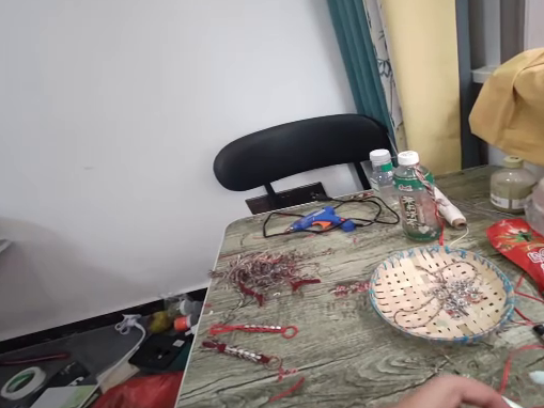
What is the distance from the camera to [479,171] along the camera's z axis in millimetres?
750

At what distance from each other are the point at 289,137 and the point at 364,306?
0.576 metres

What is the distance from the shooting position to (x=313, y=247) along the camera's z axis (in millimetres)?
665

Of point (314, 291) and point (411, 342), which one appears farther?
point (314, 291)

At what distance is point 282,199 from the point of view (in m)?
1.140

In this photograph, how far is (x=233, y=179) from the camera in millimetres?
938

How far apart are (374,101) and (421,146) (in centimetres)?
18.5

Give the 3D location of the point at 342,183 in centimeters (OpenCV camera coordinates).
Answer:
(23.8, -9.2, 112.0)

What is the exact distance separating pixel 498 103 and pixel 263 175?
2.093 feet

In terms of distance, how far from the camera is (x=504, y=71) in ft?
1.597

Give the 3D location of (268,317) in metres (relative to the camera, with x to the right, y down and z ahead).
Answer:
(-0.001, 0.225, 0.548)

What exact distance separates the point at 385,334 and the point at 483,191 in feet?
1.481

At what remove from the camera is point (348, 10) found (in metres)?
0.628

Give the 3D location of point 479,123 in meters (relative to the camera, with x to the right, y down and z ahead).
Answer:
(0.396, -0.203, 0.571)

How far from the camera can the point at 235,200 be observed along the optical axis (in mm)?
1154

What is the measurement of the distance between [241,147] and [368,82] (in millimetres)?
387

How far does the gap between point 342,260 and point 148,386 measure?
34.49 inches

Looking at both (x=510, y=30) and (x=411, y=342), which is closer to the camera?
(x=411, y=342)

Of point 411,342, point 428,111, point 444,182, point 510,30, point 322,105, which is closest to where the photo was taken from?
point 411,342

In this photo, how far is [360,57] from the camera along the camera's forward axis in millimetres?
697

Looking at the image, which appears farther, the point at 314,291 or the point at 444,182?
the point at 444,182

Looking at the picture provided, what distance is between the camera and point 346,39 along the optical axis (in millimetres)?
714

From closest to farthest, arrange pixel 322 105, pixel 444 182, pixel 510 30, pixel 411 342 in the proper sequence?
1. pixel 411 342
2. pixel 510 30
3. pixel 444 182
4. pixel 322 105
